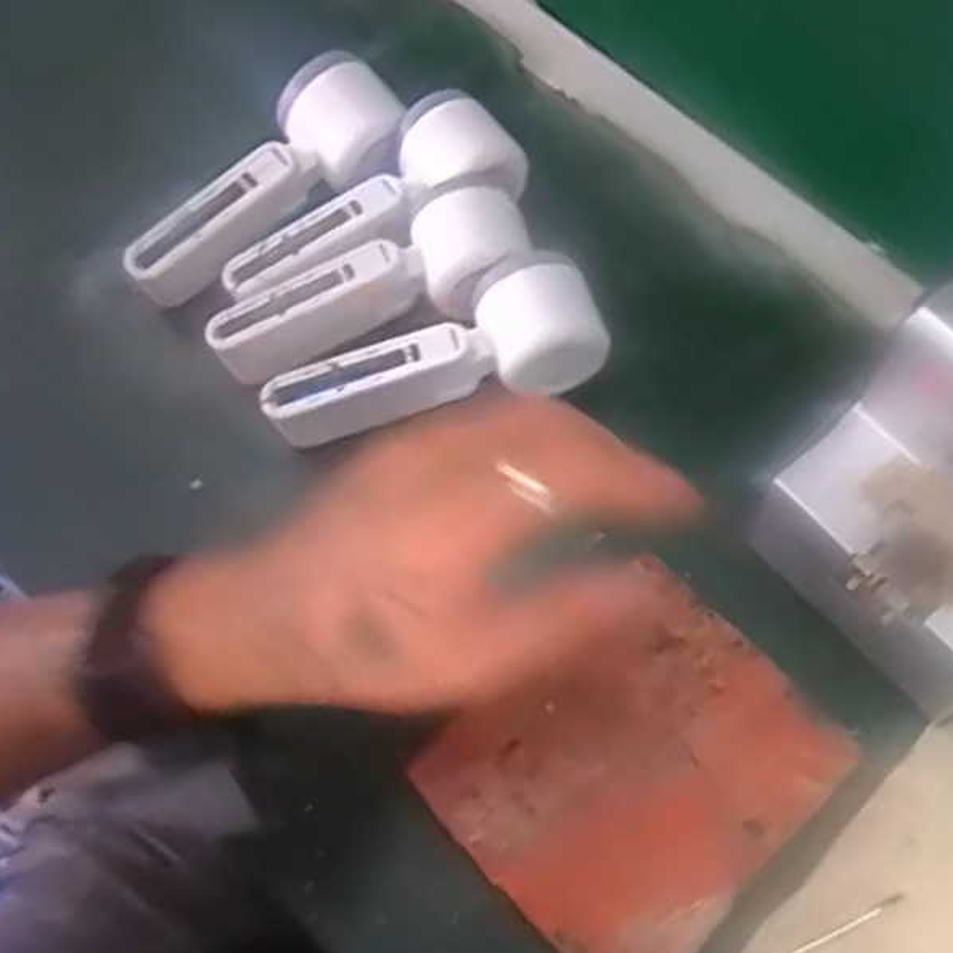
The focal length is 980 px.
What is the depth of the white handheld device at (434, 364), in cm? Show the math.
Edge pixels: (287, 443), (593, 295)
Actual size ~ 16.3 cm
Apparent size = sqrt((593 - 287)**2 + (443 - 295)**2) = 340 px
Depth = focal length * actual size / apparent size = 980 * 16.3 / 340 = 47.0 cm
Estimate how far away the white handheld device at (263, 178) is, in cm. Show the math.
Edge pixels: (153, 302), (380, 76)
Actual size ~ 16.4 cm
Apparent size = sqrt((380 - 153)**2 + (302 - 76)**2) = 320 px
Depth = focal length * actual size / apparent size = 980 * 16.4 / 320 = 50.2 cm
